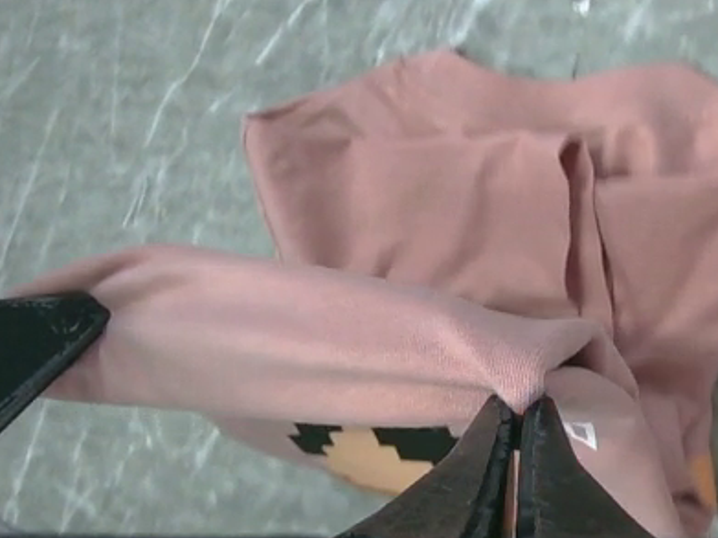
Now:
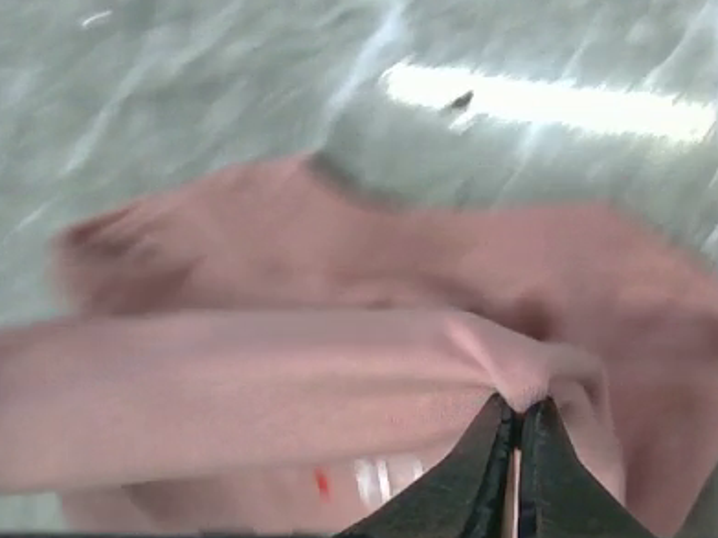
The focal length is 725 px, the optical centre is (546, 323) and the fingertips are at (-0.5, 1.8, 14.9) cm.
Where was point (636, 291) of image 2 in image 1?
[708, 140]
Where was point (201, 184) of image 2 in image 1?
[359, 79]
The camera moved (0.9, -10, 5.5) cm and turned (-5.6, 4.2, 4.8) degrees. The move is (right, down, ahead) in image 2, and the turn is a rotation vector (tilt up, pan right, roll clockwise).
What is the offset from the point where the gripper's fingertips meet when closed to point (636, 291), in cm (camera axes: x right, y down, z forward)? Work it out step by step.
In image 1: (708, 140)
Lens distortion: small
With the camera's turn undone = (708, 140) rotated by (5.6, -4.2, -4.8) degrees = (638, 54)
Disparity in y = 54 − 291 = -237 px
Pixels from centre = 54 − 323 = -269 px
Depth = (focal length × move down − pixels from centre × move ahead) / disparity = (725 × (-10) − (-269) × 5.5) / (-237) = (-7250 − (-1479.5)) / (-237) = -5770.5 / (-237) = 24.3 cm
Right of the camera = (x − centre x) × depth / focal length = (636 − 546) × 24.3 / 725 = 3.0 cm
Down from the camera = (y − centre y) × depth / focal length = (291 − 323) × 24.3 / 725 = -1.1 cm
From the fingertips = (right, down, depth) − fingertips = (3.0, -1.1, 24.3) − (-0.5, 1.8, 14.9) = (3.5, -2.9, 9.4) cm
Between the fingers? no
